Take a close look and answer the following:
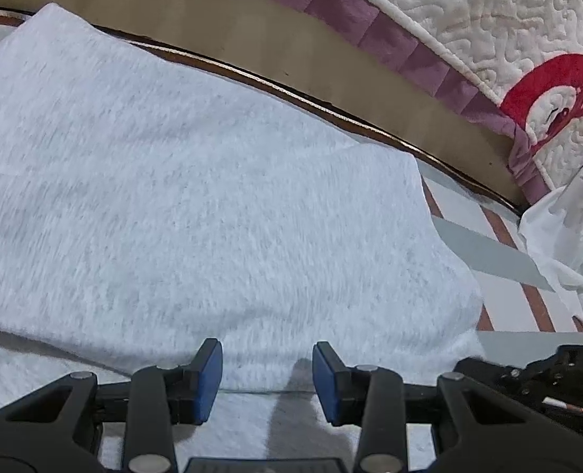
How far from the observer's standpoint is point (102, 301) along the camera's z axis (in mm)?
131

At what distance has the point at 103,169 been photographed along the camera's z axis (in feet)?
0.550

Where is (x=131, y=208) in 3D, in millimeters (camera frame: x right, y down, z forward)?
(-71, -13, 166)

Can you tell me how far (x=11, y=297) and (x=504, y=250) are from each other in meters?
0.519

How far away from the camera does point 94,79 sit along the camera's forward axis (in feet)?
0.625

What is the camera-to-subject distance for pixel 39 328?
108mm

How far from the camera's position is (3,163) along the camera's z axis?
0.134m

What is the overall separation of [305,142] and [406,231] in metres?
0.094

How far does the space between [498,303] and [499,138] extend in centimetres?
24.6

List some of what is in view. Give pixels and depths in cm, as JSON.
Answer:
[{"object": "quilted cover", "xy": [497, 12], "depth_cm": 33.0}, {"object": "grey garment", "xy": [153, 218], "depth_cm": 16.9}]

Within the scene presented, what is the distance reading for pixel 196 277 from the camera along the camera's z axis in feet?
0.532

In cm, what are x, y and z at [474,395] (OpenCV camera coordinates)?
(4.4, 3.7, 8.0)

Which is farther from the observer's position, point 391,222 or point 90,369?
point 391,222

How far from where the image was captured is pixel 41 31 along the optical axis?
17.8 cm

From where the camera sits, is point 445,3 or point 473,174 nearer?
point 445,3

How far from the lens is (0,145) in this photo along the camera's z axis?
137 millimetres

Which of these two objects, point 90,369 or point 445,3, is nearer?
point 90,369

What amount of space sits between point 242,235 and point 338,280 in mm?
57
